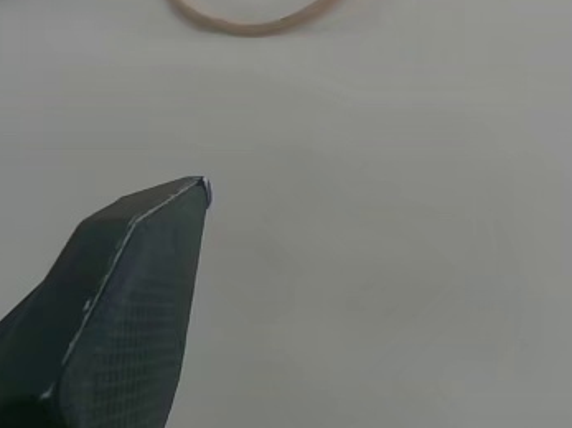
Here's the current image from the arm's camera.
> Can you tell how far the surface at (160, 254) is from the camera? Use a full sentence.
The z-distance from the camera to the surface at (160, 254) is 8.0 centimetres.
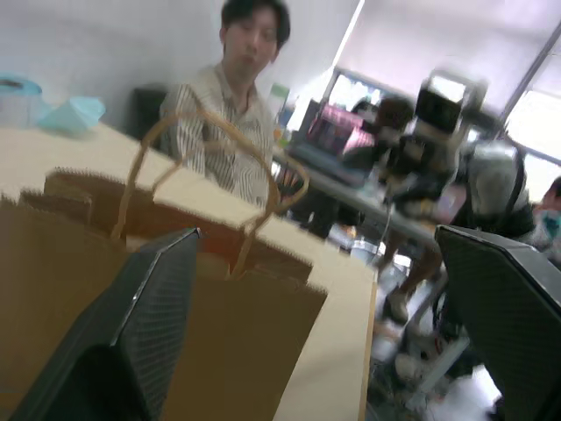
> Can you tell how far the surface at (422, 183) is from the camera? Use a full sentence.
The z-distance from the camera to the surface at (422, 183) is 35.1 centimetres.
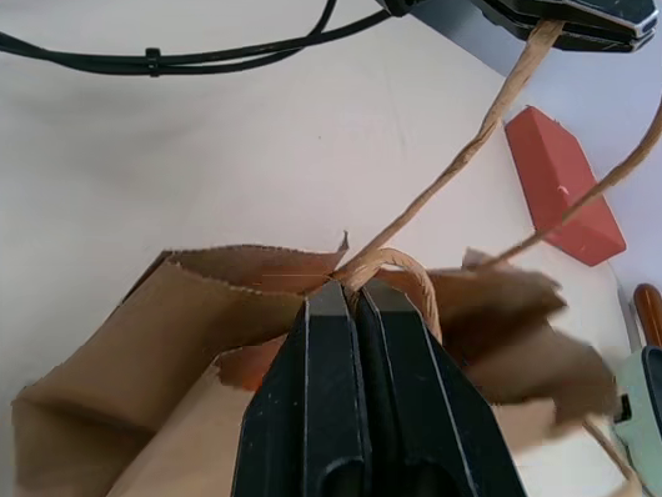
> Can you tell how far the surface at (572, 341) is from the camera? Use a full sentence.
The z-distance from the camera to the surface at (572, 341) is 15.4 centimetres.
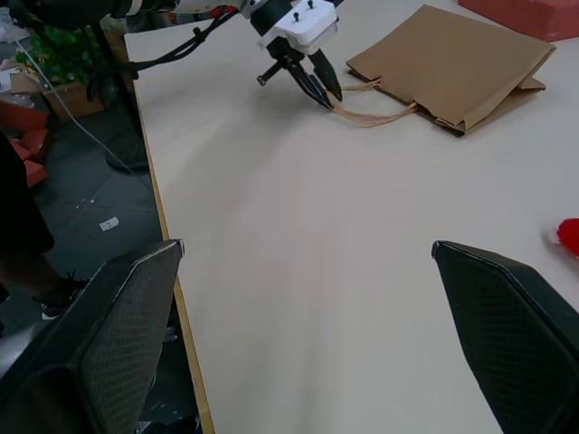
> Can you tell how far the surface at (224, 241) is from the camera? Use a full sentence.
The z-distance from the camera to the surface at (224, 241) is 29.4 centimetres.
